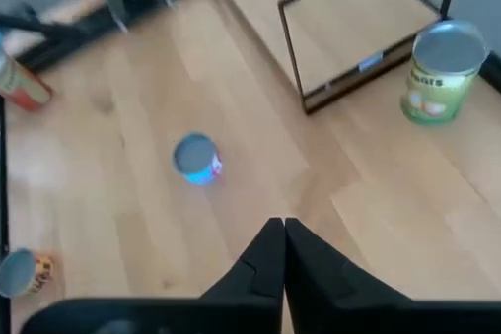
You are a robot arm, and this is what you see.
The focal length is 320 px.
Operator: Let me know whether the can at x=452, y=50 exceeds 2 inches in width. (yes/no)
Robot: yes
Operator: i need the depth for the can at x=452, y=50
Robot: 12.4 inches
